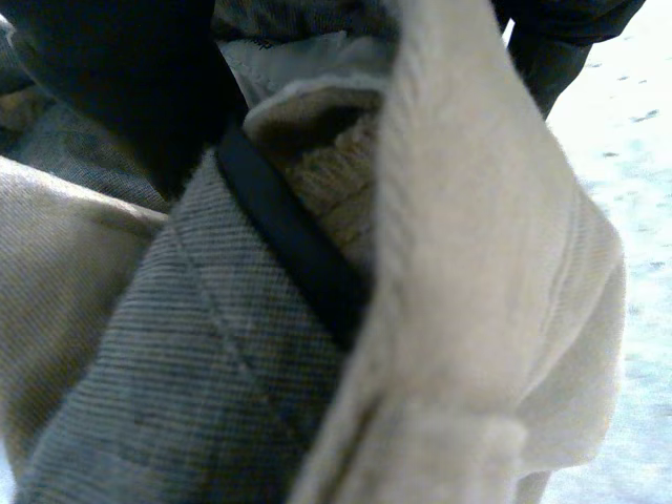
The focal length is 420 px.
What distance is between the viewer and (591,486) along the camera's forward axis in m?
0.450

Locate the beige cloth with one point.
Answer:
(462, 263)

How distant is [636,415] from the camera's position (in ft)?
1.442

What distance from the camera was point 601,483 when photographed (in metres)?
0.446

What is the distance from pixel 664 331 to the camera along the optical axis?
1.437 ft
